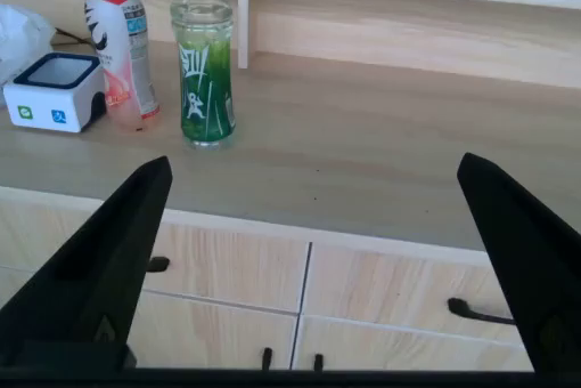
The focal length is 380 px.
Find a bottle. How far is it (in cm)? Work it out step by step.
Location: (113, 6)
Endpoints: (100, 58), (146, 47)
Size in the image = √((146 − 100)² + (58 − 47)²) = 47 px
Physical size ≈ 5.5 cm
Depth = focal length × physical size ÷ size in the image = 380 × 5.5 ÷ 47 = 44.5 cm
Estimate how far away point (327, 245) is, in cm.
40.8
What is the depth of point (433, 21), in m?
0.698
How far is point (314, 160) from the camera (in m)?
0.491
